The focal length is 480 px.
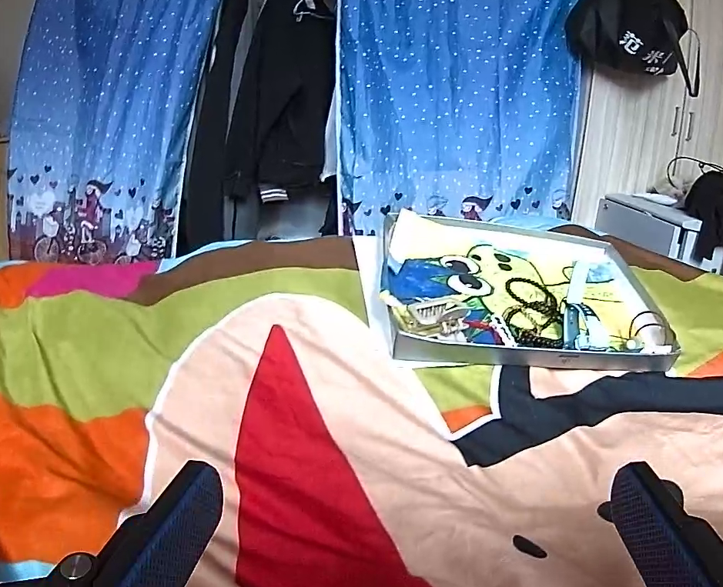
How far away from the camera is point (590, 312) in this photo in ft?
1.517

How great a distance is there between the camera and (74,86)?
3.452ft

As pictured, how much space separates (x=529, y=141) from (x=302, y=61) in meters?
0.627

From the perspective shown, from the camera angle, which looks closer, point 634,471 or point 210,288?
point 634,471

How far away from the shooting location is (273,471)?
353 mm

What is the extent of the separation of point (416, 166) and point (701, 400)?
94.0 cm

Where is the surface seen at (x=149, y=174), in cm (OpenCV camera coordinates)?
(-55.6, -31.6, 112.2)

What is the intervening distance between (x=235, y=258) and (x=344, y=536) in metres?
0.430

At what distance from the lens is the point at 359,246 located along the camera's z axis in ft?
2.078

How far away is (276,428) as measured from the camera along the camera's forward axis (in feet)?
1.267

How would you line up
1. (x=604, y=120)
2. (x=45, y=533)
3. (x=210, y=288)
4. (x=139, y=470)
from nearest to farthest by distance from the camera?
1. (x=45, y=533)
2. (x=139, y=470)
3. (x=210, y=288)
4. (x=604, y=120)

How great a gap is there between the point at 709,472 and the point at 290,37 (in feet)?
4.124

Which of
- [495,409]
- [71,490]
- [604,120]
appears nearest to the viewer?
[71,490]

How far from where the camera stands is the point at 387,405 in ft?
1.403

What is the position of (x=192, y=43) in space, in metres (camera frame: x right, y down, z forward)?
(-0.435, -0.630, 1.018)

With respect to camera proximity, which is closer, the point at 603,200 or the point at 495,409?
the point at 495,409

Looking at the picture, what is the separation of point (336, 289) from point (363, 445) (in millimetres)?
196

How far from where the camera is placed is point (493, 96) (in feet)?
3.723

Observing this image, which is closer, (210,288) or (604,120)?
(210,288)

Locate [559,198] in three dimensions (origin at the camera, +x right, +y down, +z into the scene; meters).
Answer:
(0.536, -0.269, 1.202)

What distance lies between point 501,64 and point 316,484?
115.2 cm

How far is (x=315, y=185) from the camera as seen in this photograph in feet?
4.589

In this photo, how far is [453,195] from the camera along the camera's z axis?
4.006 ft
